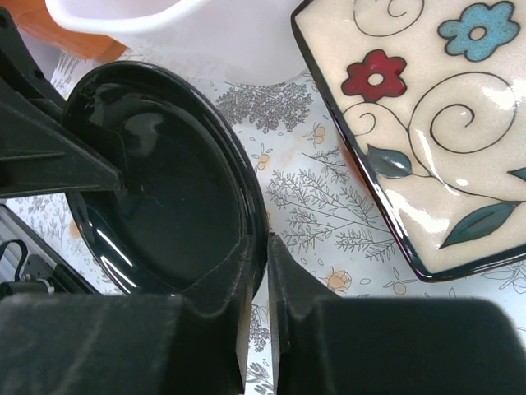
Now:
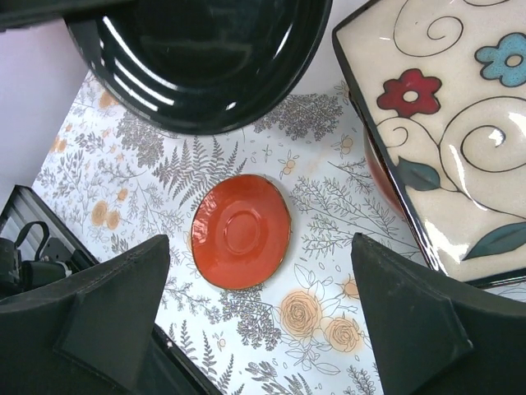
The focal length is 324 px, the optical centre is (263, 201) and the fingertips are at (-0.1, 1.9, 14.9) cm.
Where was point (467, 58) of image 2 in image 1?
[430, 34]
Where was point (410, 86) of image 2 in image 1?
[374, 69]
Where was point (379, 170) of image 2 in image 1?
[350, 159]
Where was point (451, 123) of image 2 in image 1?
[419, 104]
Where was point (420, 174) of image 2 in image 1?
[390, 162]
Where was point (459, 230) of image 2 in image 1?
[434, 216]
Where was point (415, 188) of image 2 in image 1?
[386, 177]
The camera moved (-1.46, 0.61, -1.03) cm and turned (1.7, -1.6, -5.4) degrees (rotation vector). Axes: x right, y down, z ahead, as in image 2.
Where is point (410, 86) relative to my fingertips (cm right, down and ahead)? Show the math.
Same point in image 1: (374, 69)
Lens distortion: small
With the camera's turn undone = (374, 69) rotated by (-1.7, 1.6, 5.4) degrees = (394, 90)
Parallax in x = 394 - 410 = -16 px
Pixels from centre = 394 - 263 = 131 px
Depth = (focal length * move right - pixels from centre * move ahead) / parallax = (324 * (-1.46) - 131 * (-1.03)) / (-16) = (-473.04 - (-134.93)) / (-16) = -338.11 / (-16) = 21.1 cm
Right of the camera = (x - centre x) * depth / focal length = (410 - 263) * 21.1 / 324 = 9.6 cm
Down from the camera = (y - centre y) * depth / focal length = (86 - 201) * 21.1 / 324 = -7.5 cm
Offset = (right, down, depth) - fingertips = (9.6, -7.5, 21.1) - (-0.1, 1.9, 14.9) = (9.7, -9.4, 6.2) cm
Is that point where the fingertips would close? no
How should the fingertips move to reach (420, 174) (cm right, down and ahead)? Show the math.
Same point in image 1: (390, 162)
Lens distortion: small
With the camera's turn undone = (390, 162) rotated by (-1.7, 1.6, 5.4) degrees = (403, 184)
Parallax in x = 403 - 420 = -17 px
Pixels from centre = 403 - 263 = 140 px
Depth = (focal length * move right - pixels from centre * move ahead) / parallax = (324 * (-1.46) - 140 * (-1.03)) / (-17) = (-473.04 - (-144.2)) / (-17) = -328.84 / (-17) = 19.3 cm
Right of the camera = (x - centre x) * depth / focal length = (420 - 263) * 19.3 / 324 = 9.4 cm
Down from the camera = (y - centre y) * depth / focal length = (174 - 201) * 19.3 / 324 = -1.6 cm
Offset = (right, down, depth) - fingertips = (9.4, -1.6, 19.3) - (-0.1, 1.9, 14.9) = (9.5, -3.5, 4.4) cm
Is that point where the fingertips would close? no
